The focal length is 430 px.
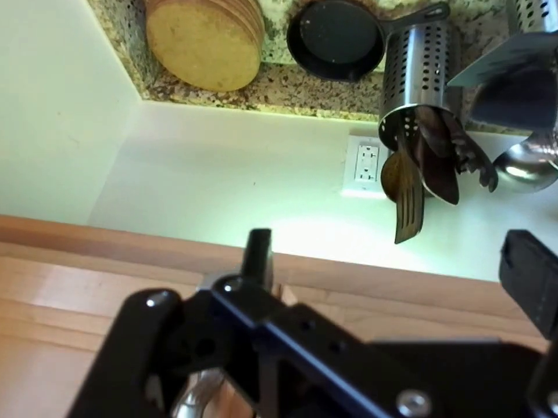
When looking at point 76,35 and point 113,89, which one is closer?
point 76,35

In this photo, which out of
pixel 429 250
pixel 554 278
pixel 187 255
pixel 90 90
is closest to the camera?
pixel 554 278

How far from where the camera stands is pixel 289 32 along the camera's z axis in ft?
2.250

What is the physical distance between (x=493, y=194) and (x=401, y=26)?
288 mm

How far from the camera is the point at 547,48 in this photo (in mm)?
388

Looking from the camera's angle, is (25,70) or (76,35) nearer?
(25,70)

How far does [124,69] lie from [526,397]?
2.512 ft

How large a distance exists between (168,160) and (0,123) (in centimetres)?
25.1

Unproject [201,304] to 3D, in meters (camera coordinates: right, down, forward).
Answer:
(-0.020, 0.026, 0.116)

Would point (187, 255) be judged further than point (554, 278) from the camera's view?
Yes

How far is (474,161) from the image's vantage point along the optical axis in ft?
1.542

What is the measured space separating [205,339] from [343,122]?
64.2 cm

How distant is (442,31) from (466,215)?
0.274m

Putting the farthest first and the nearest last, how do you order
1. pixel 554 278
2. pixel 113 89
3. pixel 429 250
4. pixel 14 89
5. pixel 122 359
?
pixel 113 89 → pixel 429 250 → pixel 14 89 → pixel 554 278 → pixel 122 359

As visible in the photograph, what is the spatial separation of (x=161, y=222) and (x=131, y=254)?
38.5 centimetres

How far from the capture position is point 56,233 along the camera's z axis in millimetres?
312

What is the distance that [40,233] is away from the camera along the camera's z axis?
313 millimetres

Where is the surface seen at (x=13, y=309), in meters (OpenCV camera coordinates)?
(-0.159, 0.061, 0.269)

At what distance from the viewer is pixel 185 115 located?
2.508ft

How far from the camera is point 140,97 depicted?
2.571 ft

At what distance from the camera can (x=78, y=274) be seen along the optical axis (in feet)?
0.890

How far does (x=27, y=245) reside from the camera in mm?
303

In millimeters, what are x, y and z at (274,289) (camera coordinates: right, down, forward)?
(-2, 48, 254)
